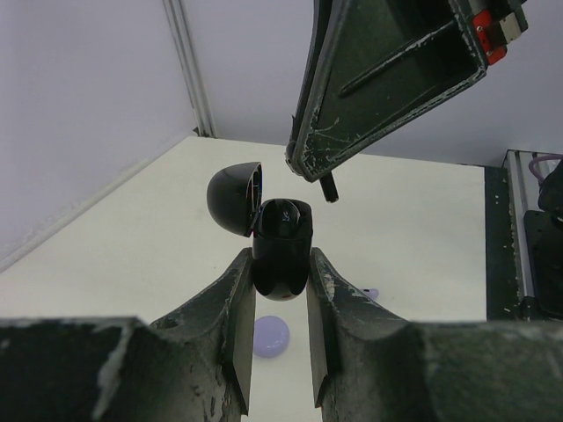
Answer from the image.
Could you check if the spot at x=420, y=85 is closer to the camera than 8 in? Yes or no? yes
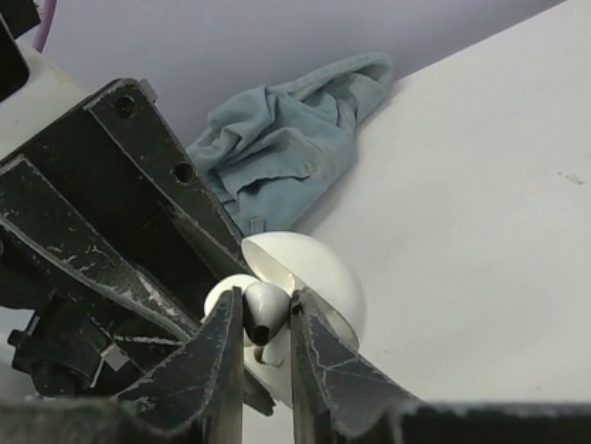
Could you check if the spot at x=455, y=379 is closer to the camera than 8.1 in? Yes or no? no
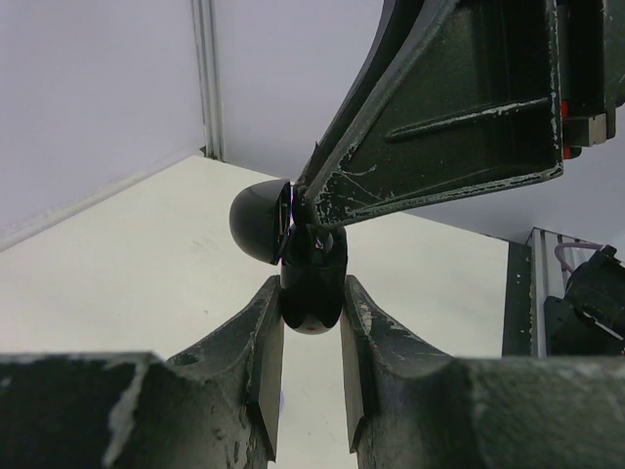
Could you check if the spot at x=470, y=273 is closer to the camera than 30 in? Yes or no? yes
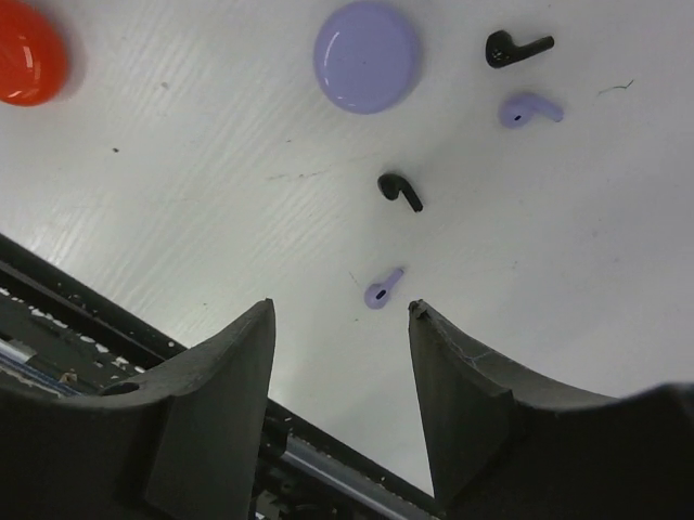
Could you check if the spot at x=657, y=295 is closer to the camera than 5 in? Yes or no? no
